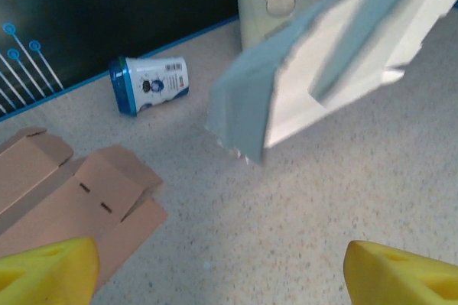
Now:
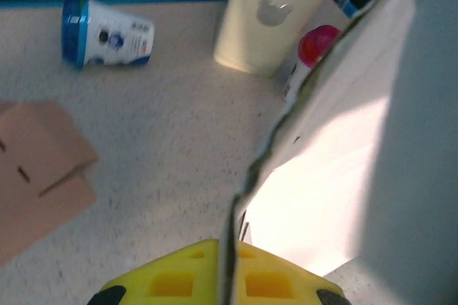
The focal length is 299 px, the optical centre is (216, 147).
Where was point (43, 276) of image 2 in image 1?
[137, 288]
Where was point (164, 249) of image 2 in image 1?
[237, 246]
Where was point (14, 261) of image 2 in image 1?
[112, 279]
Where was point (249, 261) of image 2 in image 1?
on the gripper
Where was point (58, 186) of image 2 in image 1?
[134, 211]
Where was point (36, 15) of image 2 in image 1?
[95, 86]
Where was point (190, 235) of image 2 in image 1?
[259, 229]
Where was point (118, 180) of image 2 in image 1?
[183, 195]
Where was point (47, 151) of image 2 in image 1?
[120, 184]
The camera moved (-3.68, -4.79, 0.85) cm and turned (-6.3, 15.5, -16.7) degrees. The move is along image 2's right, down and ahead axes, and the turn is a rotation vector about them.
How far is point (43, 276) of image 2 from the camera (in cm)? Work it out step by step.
In image 1: (137, 288)
Lens distortion: small
With the camera's turn undone = (137, 288) rotated by (6.3, -15.5, 16.7) degrees = (10, 223)
Shift in y = 223 - 276 = -53 px
Pixels from centre = 223 - 147 = 76 px
Depth = (focal length · move down - pixels from centre · move ahead) / shift = (299 · (-4.79) - 76 · 0.85) / (-53) = (-1432.21 - 64.6) / (-53) = -1496.81 / (-53) = 28.2 cm
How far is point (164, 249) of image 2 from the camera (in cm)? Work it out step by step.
In image 1: (237, 246)
Lens distortion: small
With the camera's turn undone = (237, 246) rotated by (6.3, -15.5, 16.7) degrees = (132, 203)
Shift in y = 203 - 249 = -46 px
Pixels from centre = 203 - 147 = 56 px
Depth = (focal length · move down - pixels from centre · move ahead) / shift = (299 · (-4.79) - 56 · 0.85) / (-46) = (-1432.21 - 47.6) / (-46) = -1479.81 / (-46) = 32.2 cm
